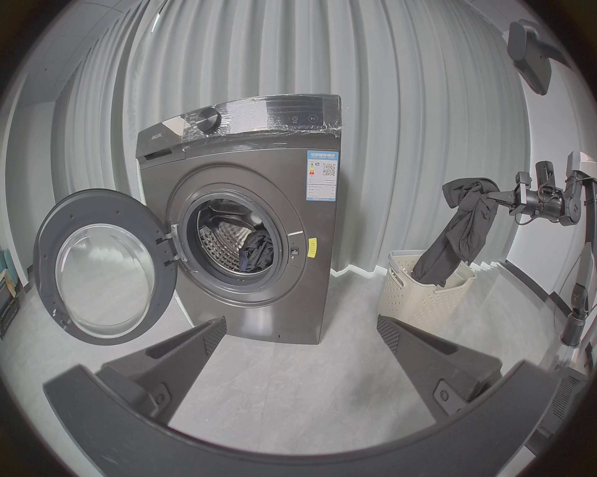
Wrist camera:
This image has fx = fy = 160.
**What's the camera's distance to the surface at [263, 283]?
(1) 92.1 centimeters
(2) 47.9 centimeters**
(2)

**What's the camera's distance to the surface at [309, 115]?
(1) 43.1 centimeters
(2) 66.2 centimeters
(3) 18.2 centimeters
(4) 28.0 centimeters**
(4)

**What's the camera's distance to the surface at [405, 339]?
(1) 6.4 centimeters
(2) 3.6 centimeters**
(1)

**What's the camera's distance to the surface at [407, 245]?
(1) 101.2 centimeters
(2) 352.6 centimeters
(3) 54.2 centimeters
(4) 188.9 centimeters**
(1)

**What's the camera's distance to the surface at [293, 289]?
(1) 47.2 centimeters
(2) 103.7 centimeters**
(1)

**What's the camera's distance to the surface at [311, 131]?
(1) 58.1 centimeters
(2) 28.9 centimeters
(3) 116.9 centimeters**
(2)

